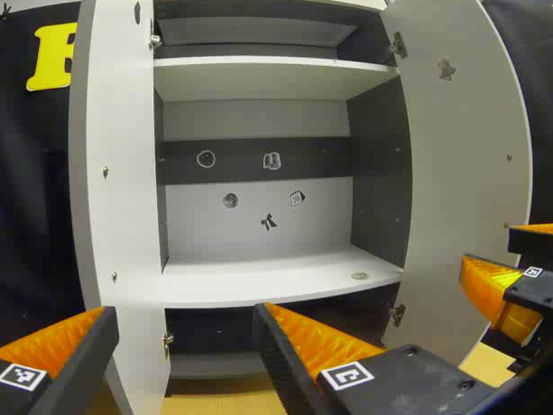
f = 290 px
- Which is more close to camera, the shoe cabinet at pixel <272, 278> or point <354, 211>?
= shoe cabinet at pixel <272, 278>
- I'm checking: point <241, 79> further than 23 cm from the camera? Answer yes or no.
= yes
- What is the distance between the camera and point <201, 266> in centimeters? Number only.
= 60.1
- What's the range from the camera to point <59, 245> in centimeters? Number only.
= 72.7
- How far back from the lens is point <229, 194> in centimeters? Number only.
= 70.6
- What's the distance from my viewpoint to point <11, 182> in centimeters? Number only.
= 62.1
